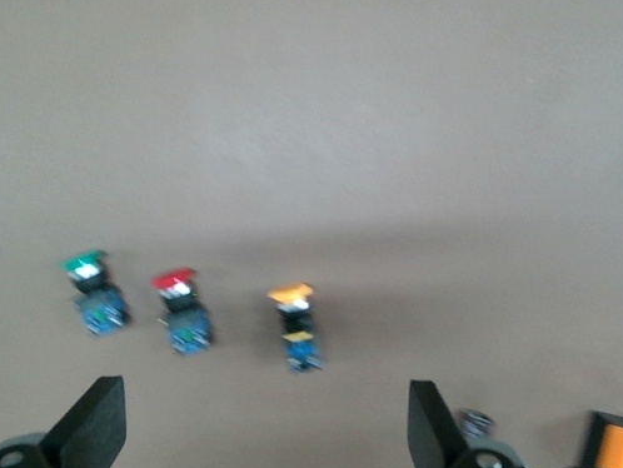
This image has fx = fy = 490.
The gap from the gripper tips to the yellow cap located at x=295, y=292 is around thirty centimetres.
